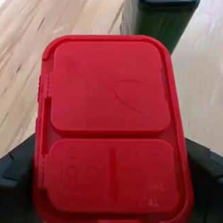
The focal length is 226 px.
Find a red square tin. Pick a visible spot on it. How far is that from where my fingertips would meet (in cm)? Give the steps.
Where the fingertips would meet: pixel (101, 133), depth ≈ 10.9 cm
Red square tin: pixel (110, 129), depth ≈ 7.0 cm
Ahead = object depth - fingertip depth = 7.0 - 10.9 = -3.9 cm
Right of the fingertips ≈ -0.1 cm
Down from the fingertips ≈ -0.8 cm
Straight-line distance = sqrt(ahead^2 + right^2 + down^2) = sqrt((-3.9)^2 + (-0.1)^2 + (-0.8)^2) = 4.0 cm
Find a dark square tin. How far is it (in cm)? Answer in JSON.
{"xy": [159, 4], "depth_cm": 11.4}
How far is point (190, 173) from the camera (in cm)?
6.8
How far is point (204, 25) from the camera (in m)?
0.205
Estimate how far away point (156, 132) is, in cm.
7.1
